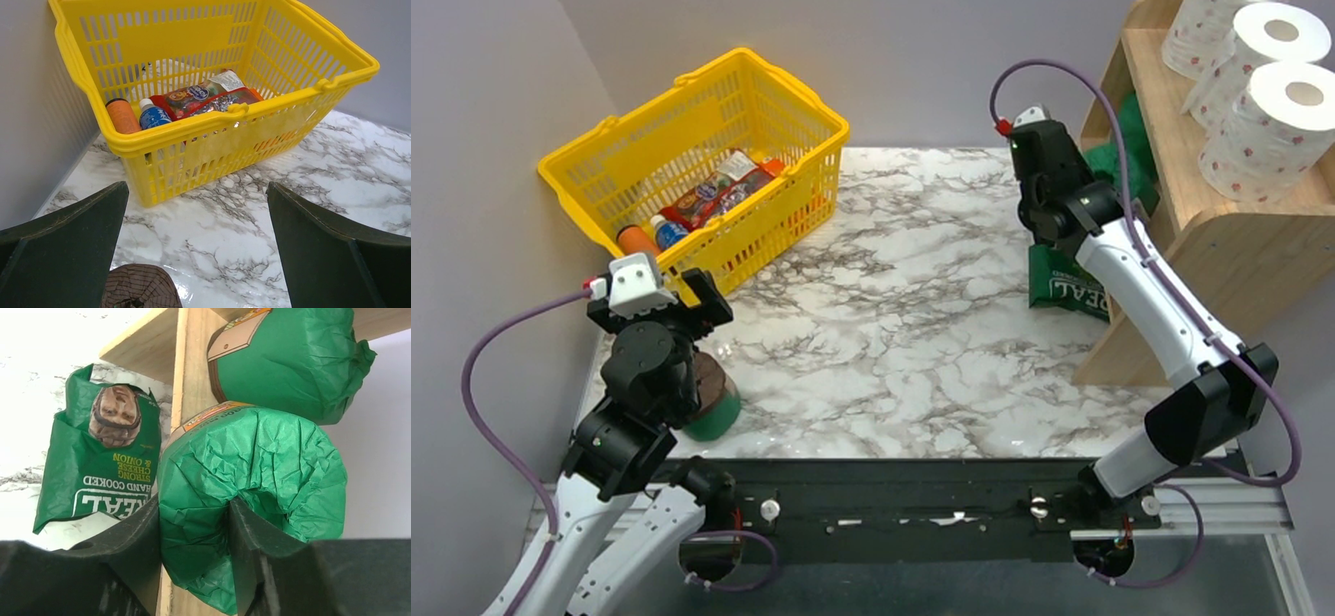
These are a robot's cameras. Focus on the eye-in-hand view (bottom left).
Question: does the gripper need to shift right to line up with the green paper towel roll at [270, 468]
Yes or no?
Answer: yes

